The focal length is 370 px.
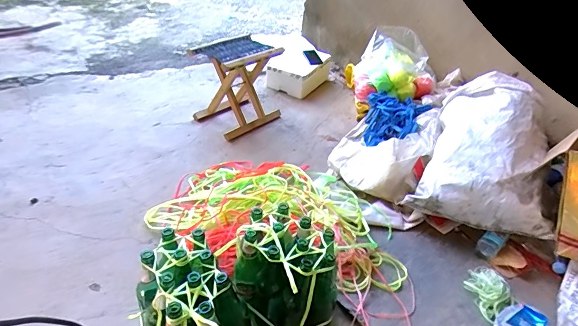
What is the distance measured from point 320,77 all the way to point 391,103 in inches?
22.00

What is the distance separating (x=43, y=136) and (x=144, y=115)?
41.3 cm

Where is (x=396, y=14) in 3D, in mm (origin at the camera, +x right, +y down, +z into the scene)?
(506, -697, 1736)

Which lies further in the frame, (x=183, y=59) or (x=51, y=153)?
(x=183, y=59)

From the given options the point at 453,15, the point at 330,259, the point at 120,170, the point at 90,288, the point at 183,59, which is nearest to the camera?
the point at 330,259

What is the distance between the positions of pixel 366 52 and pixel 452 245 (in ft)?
3.00

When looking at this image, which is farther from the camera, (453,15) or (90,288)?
(453,15)

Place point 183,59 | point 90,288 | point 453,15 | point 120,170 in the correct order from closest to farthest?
point 90,288
point 120,170
point 453,15
point 183,59

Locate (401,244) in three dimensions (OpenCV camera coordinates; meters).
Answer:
(0.341, 0.249, 1.126)

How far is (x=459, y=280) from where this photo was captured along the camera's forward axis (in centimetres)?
104.2

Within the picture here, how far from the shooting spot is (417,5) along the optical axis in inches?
65.24

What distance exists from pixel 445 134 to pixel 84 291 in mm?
1185

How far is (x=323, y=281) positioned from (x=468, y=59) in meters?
1.27

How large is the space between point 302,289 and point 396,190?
0.59 m

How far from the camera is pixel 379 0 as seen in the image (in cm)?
180.7

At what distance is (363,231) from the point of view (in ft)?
3.68

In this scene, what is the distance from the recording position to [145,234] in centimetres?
111.5

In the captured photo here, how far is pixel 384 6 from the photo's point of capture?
1794mm

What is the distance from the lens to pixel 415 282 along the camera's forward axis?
1020 mm

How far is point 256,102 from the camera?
5.604 feet

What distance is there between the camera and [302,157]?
1.50m

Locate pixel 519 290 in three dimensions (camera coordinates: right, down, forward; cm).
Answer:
(65.1, 35.8, 104.5)

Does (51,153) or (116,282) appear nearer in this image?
(116,282)
